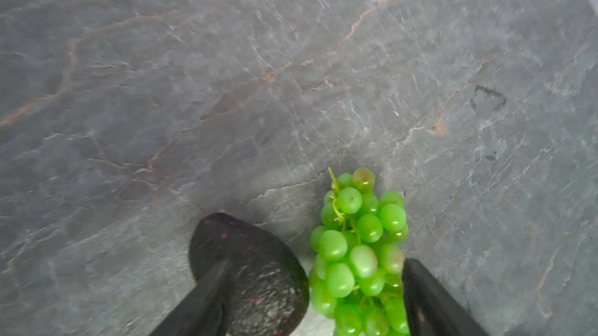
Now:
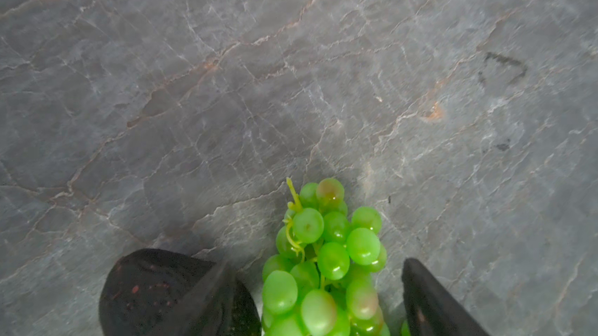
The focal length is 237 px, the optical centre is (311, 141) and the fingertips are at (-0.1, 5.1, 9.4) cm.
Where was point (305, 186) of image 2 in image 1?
[340, 175]
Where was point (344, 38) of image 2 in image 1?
[370, 66]
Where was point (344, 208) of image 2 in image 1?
[372, 193]
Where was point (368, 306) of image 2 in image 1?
[398, 262]
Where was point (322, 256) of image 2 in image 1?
[360, 226]
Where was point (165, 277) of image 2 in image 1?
[243, 231]
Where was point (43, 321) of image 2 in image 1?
[117, 277]
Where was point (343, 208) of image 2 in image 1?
[372, 193]
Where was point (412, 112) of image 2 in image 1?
[421, 125]
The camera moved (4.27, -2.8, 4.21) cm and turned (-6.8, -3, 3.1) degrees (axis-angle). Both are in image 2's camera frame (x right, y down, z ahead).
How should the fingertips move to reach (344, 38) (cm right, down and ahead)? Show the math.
Match in image 1: (370, 66)
Lens distortion: small
With the camera's turn undone = (370, 66) rotated by (6.8, 3, -3.1) degrees = (381, 29)
Shift in x = 381 - 344 = 37 px
Pixels from centre = 381 - 311 = 70 px
Depth = (focal length × move right - pixels from centre × move ahead) / shift = (237 × 4.27 - 70 × 4.21) / 37 = (1011.99 - 294.7) / 37 = 717.29 / 37 = 19.4 cm
Right of the camera ≈ 2.6 cm
Down from the camera ≈ -7.8 cm
From the fingertips = (right, down, depth) - fingertips = (2.6, -7.8, 19.4) - (-0.1, 5.1, 9.4) = (2.7, -12.9, 10.0) cm
Would the fingertips close on that exact spot? no
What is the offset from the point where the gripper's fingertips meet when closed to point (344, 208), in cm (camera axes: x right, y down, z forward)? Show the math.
Match in image 1: (372, 193)
Lens distortion: small
With the camera's turn undone = (372, 193) rotated by (6.8, 3, -3.1) degrees = (386, 161)
Shift in y = 161 - 208 = -47 px
Pixels from centre = 161 - 141 = 20 px
Depth = (focal length × move down - pixels from centre × move ahead) / shift = (237 × (-2.8) - 20 × 4.21) / (-47) = (-663.6 - 84.2) / (-47) = -747.8 / (-47) = 15.9 cm
Right of the camera ≈ 2.2 cm
Down from the camera ≈ 4.2 cm
From the fingertips = (right, down, depth) - fingertips = (2.2, 4.2, 15.9) - (-0.1, 5.1, 9.4) = (2.3, -0.9, 6.5) cm
Would the fingertips close on that exact spot? no
